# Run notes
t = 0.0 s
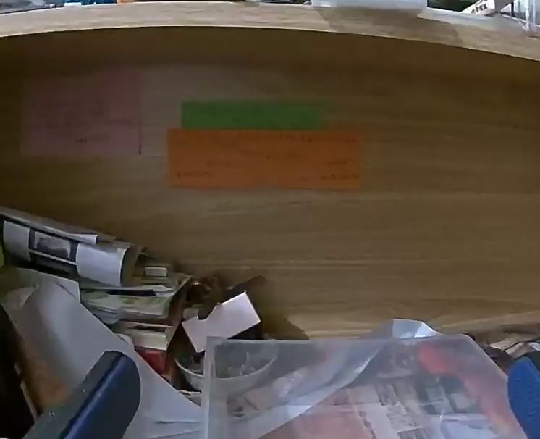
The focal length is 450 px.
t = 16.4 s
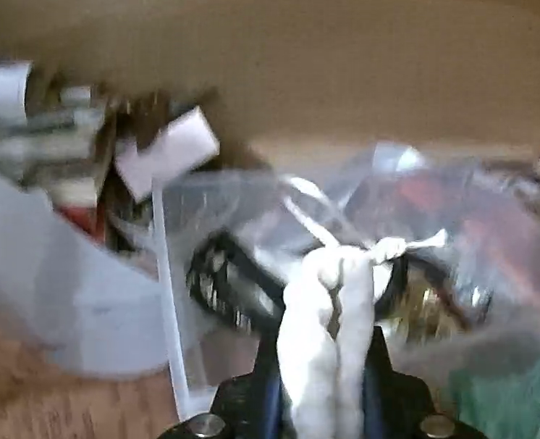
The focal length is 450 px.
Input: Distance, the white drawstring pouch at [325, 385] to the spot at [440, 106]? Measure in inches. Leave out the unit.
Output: 15.8
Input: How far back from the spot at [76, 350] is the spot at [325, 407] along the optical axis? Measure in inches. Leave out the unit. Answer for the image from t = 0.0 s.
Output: 2.7
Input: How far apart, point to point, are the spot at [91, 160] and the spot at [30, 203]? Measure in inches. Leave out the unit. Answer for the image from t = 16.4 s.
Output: 1.9
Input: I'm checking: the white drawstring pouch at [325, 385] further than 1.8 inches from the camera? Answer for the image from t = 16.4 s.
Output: Yes
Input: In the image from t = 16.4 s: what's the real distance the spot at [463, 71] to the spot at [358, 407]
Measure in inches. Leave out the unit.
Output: 16.0
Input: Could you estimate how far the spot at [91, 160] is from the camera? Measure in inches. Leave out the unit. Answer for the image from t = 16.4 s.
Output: 10.5
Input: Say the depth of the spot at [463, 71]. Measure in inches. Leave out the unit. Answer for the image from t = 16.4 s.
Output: 16.0
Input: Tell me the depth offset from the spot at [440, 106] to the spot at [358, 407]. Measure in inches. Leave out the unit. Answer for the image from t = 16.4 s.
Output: -12.9
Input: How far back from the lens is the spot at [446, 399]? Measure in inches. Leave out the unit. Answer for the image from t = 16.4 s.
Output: 7.9
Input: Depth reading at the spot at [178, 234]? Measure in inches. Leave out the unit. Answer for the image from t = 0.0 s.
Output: 18.9
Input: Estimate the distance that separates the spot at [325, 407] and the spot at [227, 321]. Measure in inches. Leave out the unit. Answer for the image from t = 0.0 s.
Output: 5.0
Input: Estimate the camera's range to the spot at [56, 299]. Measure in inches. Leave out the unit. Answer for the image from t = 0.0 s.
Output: 13.3
